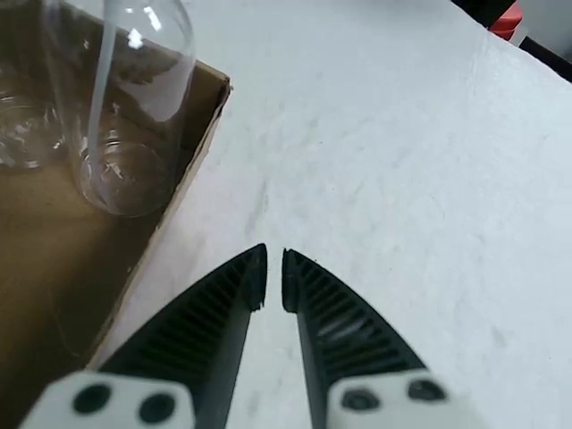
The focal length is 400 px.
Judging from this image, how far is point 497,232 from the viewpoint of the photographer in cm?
26.9

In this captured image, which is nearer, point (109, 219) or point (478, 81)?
point (109, 219)

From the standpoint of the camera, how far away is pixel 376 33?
33.6cm

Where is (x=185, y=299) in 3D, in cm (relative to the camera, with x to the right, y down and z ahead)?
(-2.9, 2.2, 10.7)

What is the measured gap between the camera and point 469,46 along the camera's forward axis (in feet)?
1.258

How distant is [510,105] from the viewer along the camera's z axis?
356 mm

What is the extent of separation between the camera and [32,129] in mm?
180

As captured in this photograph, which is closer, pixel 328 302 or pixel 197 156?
pixel 328 302

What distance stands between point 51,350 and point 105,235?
49 millimetres

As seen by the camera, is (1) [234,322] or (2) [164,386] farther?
(1) [234,322]

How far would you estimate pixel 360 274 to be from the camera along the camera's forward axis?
0.214 metres

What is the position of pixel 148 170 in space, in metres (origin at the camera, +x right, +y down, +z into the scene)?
(-0.069, -0.021, 0.189)

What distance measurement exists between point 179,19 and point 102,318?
18.9cm

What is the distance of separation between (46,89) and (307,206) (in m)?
0.136

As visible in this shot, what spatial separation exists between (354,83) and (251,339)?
7.82 inches

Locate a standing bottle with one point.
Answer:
[124, 107]

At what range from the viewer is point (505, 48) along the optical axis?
1.348 feet

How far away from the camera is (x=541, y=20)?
1.178 meters
